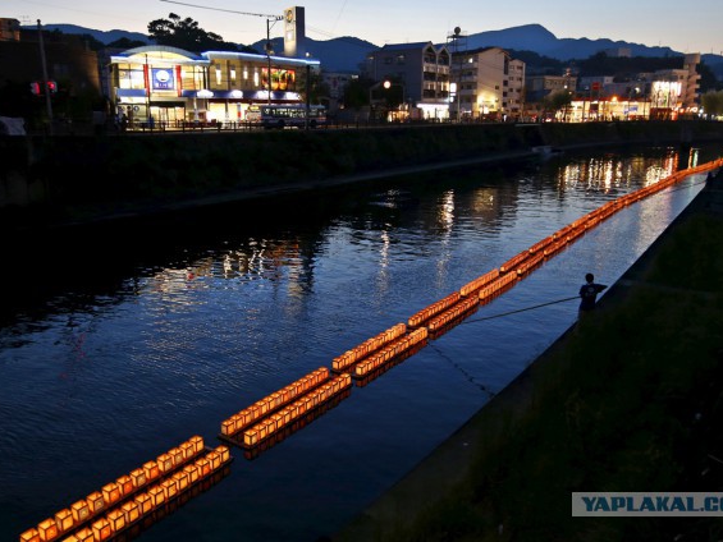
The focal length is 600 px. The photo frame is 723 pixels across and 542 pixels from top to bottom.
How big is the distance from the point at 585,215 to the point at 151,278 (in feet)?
124

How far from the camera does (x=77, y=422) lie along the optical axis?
18532mm

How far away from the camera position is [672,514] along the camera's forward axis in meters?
11.6

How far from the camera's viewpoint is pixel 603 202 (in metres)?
60.6

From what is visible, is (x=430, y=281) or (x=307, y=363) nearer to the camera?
(x=307, y=363)

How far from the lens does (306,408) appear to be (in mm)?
18814

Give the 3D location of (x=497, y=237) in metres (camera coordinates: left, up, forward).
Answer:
(-10.21, 2.55, 44.58)

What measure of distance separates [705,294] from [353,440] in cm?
1549

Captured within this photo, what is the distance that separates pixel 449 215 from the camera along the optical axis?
53557 millimetres

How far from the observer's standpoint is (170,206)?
53494mm

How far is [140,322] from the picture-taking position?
88.9 ft

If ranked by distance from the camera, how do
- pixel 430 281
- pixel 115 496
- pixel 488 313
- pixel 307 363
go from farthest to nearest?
pixel 430 281 > pixel 488 313 > pixel 307 363 > pixel 115 496

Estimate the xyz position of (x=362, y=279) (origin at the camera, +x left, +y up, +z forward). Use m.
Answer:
(-0.08, -0.47, 33.51)

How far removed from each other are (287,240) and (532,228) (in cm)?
1989

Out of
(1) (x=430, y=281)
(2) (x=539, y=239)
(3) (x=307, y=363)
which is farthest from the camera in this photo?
(2) (x=539, y=239)

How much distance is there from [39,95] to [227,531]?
4867 centimetres

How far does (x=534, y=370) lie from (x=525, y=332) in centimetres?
624

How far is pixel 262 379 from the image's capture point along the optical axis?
69.5 ft

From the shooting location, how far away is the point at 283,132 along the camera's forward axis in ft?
223

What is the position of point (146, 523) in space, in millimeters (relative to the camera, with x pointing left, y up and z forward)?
(5026, -5917, 14134)

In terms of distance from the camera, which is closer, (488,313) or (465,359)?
(465,359)

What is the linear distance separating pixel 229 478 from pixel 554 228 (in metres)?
38.5
